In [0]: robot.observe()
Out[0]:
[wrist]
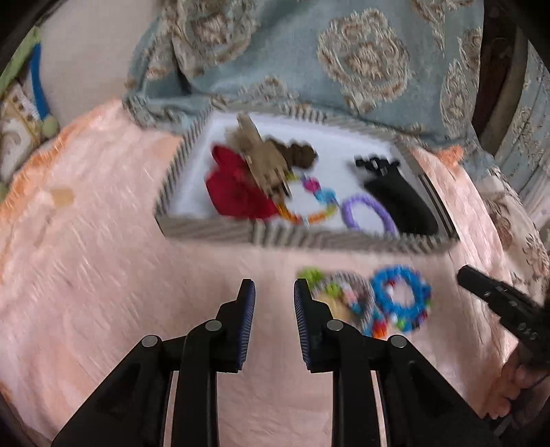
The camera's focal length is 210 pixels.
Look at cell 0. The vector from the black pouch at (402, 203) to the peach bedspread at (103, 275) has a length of twelve inches.
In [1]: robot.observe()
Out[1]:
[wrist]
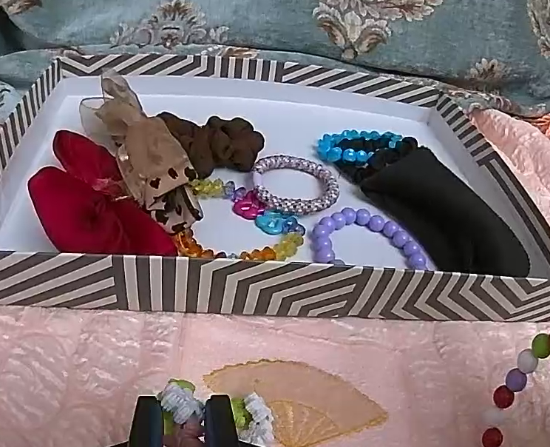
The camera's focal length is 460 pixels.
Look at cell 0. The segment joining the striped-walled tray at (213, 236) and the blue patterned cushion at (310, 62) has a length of fourteen inches.
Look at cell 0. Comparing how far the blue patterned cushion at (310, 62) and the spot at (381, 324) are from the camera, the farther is the blue patterned cushion at (310, 62).
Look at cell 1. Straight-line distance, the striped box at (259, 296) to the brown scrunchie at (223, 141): five inches.
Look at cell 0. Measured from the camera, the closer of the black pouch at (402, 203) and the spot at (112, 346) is the spot at (112, 346).
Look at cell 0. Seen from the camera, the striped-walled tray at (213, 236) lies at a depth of seven inches.
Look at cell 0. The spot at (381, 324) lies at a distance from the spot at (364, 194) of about six inches.
